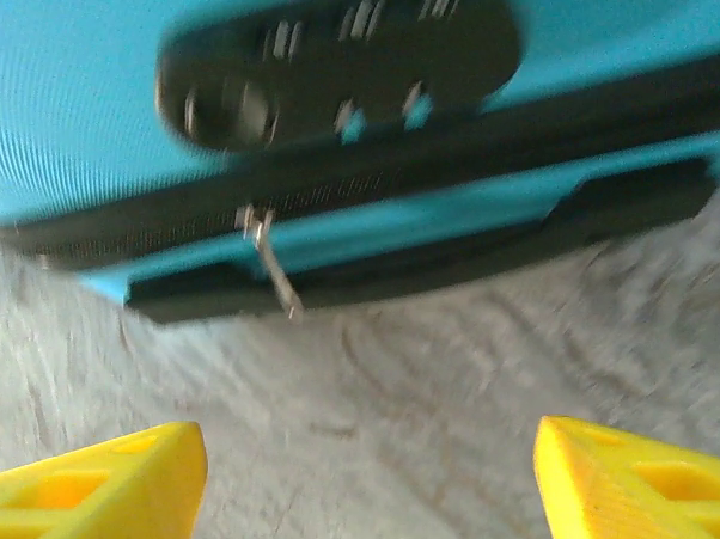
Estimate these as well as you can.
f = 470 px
Which of the two, the point at [166, 92] or the point at [492, 249], is further from the camera?
point at [492, 249]
If I'm looking through this camera, how far away is the black combination lock at [340, 56] in cm? Number only.
9.8
What's the length of the vector from the point at [492, 249] to the black combination lock at [340, 56] in cm? Number only.
9.9
I need to know which of the point at [512, 267] and the point at [593, 484] is farther from the camera.
point at [512, 267]
I'm wondering how far the point at [166, 92] is from the point at [718, 0]. (in cm) Number only.
12.9
please estimate depth for the point at [358, 341]
(in cm) Number only.
23.1
Quick one: depth of the point at [718, 0] in cm? Number only.
10.6
distance from camera to the point at [246, 100] in cm? Number only.
10.5
